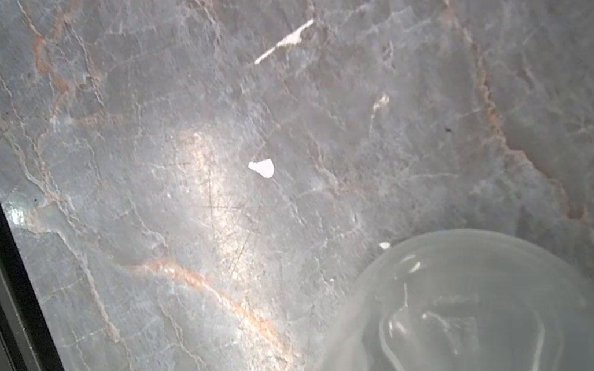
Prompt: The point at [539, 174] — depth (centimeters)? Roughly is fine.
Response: About 14 cm.

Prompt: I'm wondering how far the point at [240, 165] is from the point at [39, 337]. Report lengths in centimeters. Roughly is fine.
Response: About 14 cm.

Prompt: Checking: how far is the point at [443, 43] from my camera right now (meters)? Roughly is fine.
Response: About 0.14 m.

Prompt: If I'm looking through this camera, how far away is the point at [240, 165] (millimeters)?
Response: About 160 mm.

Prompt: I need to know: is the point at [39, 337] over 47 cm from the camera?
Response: No.

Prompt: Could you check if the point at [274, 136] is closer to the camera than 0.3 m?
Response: Yes.

